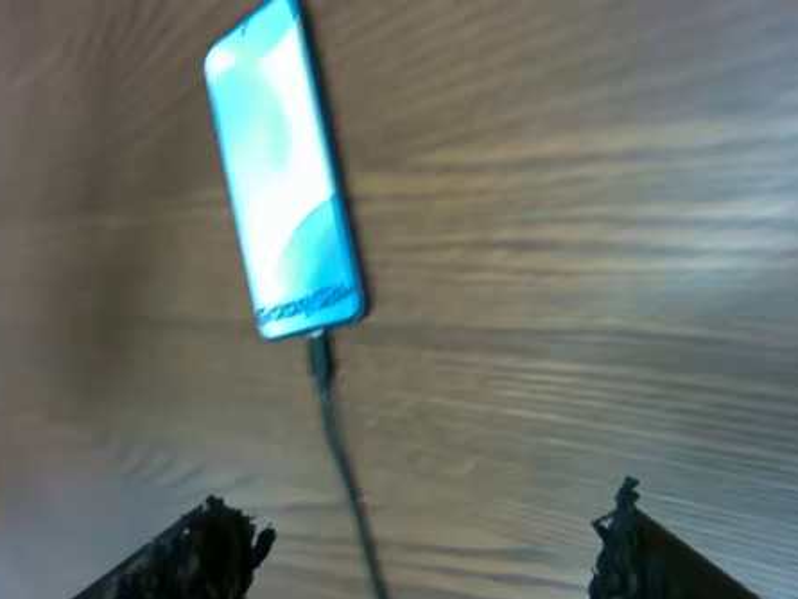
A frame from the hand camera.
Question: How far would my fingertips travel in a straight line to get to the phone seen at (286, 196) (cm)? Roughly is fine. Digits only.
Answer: 22

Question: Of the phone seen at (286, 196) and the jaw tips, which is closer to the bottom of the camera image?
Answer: the jaw tips

